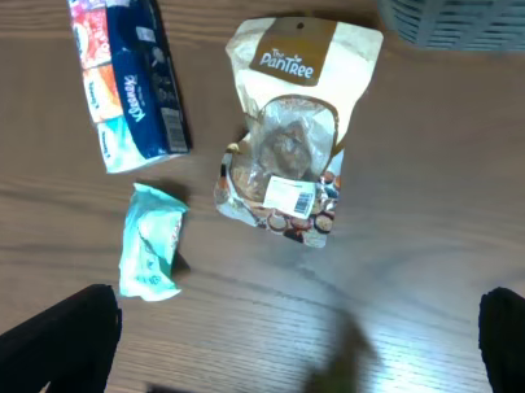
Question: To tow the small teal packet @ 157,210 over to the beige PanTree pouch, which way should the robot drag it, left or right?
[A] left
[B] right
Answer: B

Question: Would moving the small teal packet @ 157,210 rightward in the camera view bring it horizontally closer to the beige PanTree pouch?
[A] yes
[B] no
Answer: A

